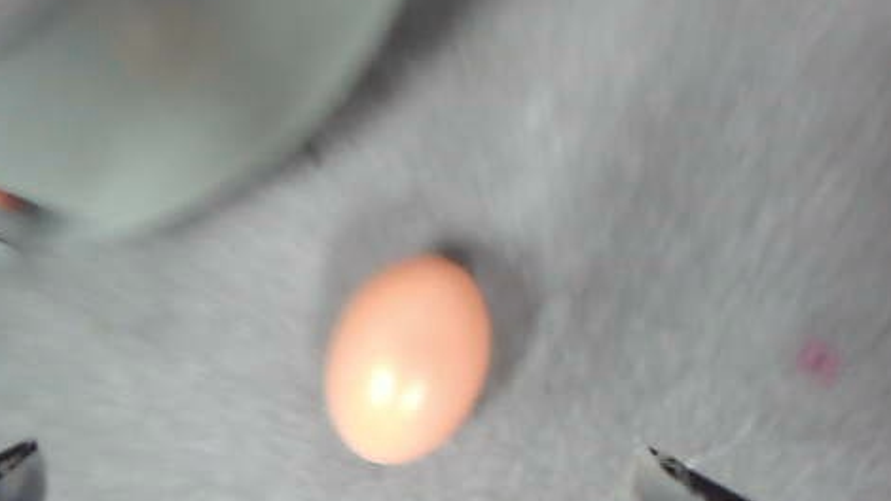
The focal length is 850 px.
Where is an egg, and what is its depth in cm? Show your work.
Location: (408, 357)
Edge pixels: (360, 456), (456, 263)
Size in pixels = √((456 − 360)² + (456 − 263)²) = 216 px
True size ≈ 6.0 cm
Depth = focal length × true size ÷ size in pixels = 850 × 6.0 ÷ 216 = 23.6 cm
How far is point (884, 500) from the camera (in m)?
0.230
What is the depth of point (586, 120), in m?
0.258
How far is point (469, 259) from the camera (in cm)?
26.2
